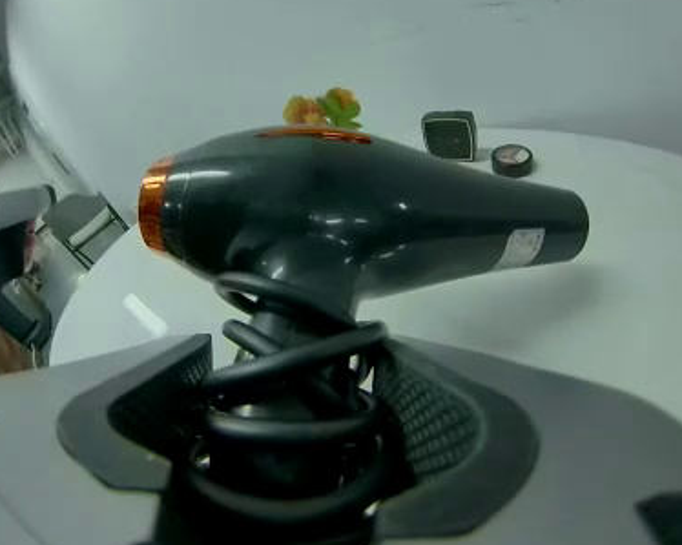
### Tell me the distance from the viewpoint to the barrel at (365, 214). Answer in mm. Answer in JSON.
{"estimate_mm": 102}

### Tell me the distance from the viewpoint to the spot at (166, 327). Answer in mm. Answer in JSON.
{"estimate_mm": 265}

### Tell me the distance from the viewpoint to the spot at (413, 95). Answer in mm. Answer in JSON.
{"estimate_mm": 363}

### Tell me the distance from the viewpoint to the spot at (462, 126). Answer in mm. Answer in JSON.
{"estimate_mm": 290}

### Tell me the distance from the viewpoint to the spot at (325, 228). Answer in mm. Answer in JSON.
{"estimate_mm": 101}

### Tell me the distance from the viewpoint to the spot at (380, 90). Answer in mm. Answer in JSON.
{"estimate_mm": 374}

